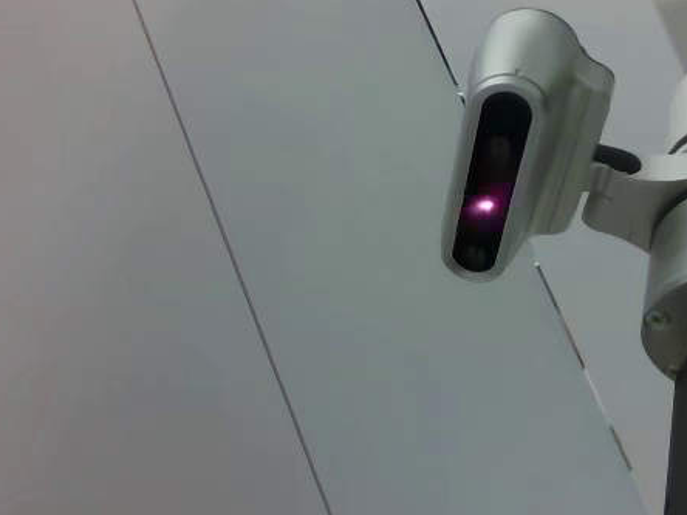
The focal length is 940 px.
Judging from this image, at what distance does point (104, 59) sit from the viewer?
22.08 inches

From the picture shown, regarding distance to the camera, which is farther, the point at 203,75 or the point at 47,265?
the point at 203,75

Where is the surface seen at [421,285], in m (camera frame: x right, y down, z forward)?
(0.059, 0.021, 0.713)

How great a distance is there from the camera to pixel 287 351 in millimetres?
581

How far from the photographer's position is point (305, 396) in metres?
0.578

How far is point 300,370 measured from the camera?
0.584 metres

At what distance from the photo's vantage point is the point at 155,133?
569 mm

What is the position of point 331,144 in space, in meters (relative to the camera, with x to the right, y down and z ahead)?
(-0.009, -0.084, 0.696)

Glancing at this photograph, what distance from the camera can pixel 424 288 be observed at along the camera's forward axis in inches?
28.14

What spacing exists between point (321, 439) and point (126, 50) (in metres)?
0.267

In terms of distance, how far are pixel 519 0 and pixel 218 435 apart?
0.490 meters

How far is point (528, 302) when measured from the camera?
2.700ft

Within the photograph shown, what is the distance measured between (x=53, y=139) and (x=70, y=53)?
6.2 cm

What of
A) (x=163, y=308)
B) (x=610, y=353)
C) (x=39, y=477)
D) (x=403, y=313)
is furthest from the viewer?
(x=610, y=353)

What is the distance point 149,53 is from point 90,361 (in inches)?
8.47

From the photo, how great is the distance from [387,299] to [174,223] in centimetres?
18.6

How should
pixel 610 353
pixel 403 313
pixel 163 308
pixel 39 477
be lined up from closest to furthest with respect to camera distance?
pixel 39 477 → pixel 163 308 → pixel 403 313 → pixel 610 353

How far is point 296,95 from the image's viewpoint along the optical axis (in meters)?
0.685

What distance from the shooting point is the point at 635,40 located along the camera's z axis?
78.3 centimetres

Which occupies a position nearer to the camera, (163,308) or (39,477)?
(39,477)

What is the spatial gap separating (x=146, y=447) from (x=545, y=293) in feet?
1.515

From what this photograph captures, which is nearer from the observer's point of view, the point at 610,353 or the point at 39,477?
the point at 39,477

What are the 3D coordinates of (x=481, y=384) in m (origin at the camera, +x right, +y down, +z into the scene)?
(0.106, 0.097, 0.722)
